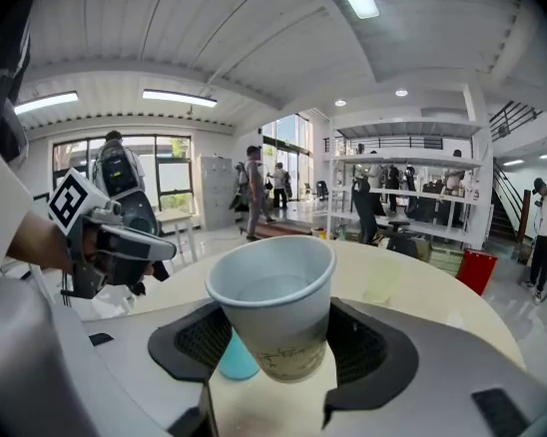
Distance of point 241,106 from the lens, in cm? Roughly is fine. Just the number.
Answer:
293
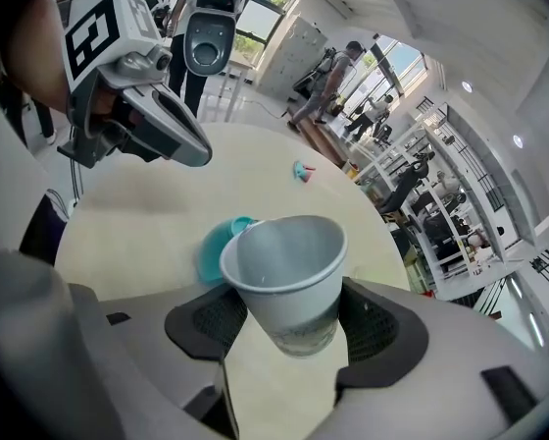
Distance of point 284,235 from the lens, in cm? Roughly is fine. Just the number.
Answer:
11
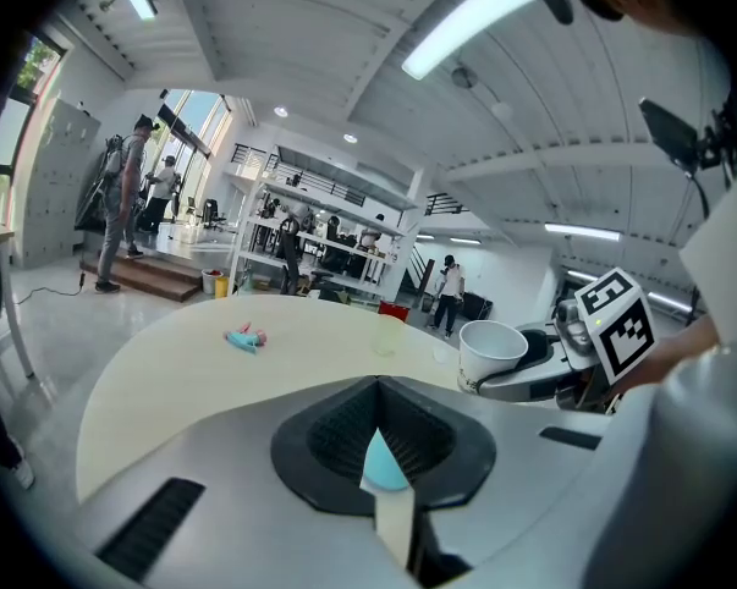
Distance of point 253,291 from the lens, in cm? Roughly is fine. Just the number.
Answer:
202
